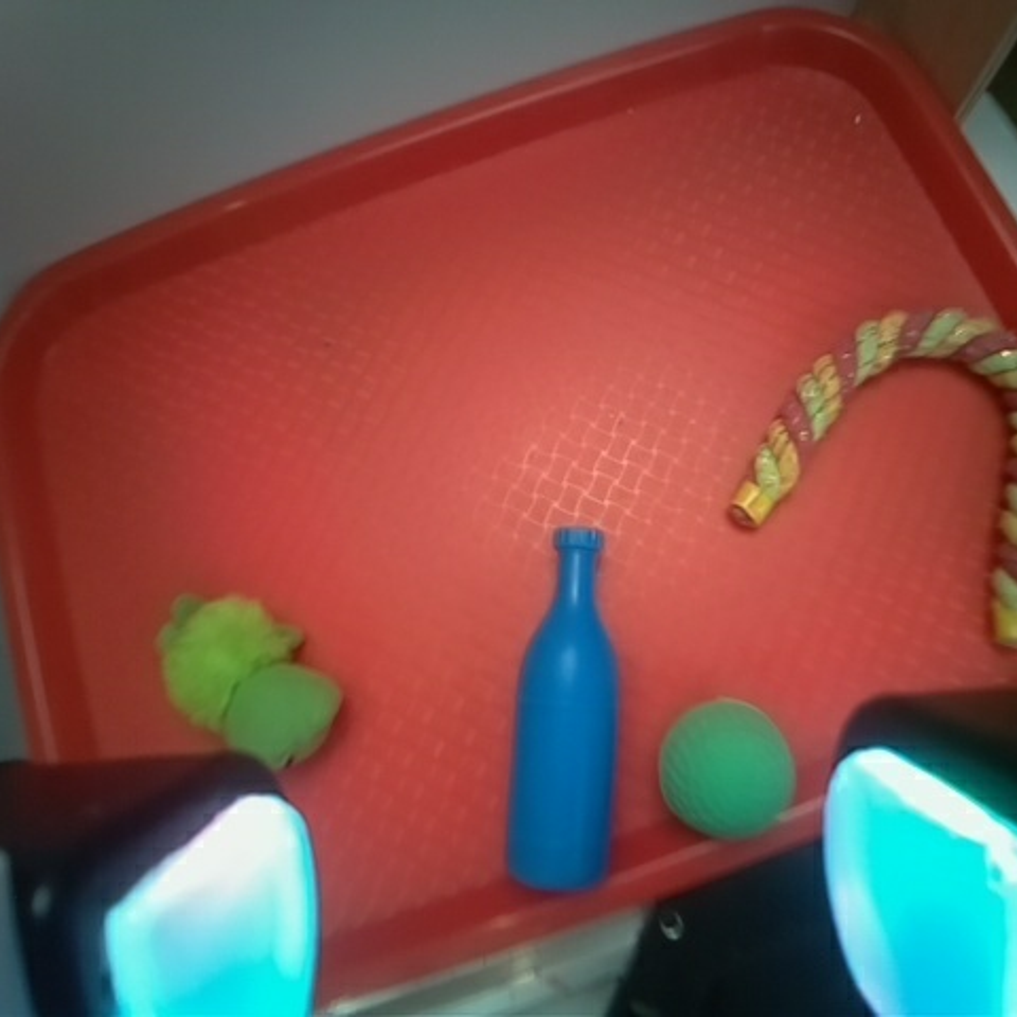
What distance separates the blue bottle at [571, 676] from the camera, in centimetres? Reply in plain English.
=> The distance from the camera to the blue bottle at [571, 676] is 21.8 centimetres.
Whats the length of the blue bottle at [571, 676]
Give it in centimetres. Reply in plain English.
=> The estimated length of the blue bottle at [571, 676] is 11.0 centimetres.
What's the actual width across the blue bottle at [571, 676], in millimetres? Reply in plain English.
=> The blue bottle at [571, 676] has a width of 31 millimetres.
